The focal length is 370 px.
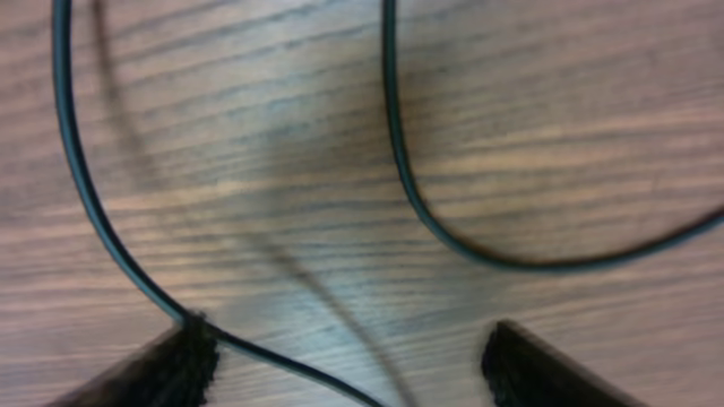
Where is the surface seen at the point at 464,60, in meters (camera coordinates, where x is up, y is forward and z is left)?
(0.049, 0.128, -0.037)

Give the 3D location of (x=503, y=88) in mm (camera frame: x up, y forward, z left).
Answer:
(41, 131, -52)

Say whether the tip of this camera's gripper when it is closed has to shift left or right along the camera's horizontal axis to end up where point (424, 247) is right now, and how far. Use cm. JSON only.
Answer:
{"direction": "right", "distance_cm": 2.8}

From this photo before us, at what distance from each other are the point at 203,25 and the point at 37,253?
0.120m

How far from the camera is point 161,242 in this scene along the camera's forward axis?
152 mm

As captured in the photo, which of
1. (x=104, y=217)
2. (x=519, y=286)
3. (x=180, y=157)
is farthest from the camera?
(x=519, y=286)

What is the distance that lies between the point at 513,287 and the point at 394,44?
11.2 cm

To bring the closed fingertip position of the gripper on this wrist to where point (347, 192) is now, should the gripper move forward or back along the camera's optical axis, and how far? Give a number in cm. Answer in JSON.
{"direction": "forward", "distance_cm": 5.0}

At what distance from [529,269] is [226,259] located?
129 millimetres

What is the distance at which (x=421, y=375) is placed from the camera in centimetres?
17.7

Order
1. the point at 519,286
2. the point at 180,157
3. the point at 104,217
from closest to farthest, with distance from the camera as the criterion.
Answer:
the point at 104,217
the point at 180,157
the point at 519,286

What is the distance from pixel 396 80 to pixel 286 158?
5.0 centimetres

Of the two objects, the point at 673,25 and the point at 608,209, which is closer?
the point at 673,25

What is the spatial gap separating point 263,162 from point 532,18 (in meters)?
0.108

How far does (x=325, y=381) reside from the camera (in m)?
0.149

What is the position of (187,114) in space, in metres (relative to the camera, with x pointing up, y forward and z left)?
(0.032, 0.134, 0.063)

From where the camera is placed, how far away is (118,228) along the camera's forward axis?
0.490 feet

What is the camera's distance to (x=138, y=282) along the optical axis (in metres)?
0.120

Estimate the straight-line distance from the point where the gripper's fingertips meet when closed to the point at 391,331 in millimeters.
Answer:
79

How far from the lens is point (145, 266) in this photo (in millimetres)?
155

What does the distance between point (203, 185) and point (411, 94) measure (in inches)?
3.42

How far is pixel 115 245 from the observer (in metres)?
0.117

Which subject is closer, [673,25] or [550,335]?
[673,25]

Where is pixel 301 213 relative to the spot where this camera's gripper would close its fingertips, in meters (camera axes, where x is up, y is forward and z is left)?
(0.030, 0.053, 0.023)

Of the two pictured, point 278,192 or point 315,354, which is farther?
point 315,354

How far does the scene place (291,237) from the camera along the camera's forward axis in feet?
0.496

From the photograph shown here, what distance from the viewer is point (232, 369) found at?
175 millimetres
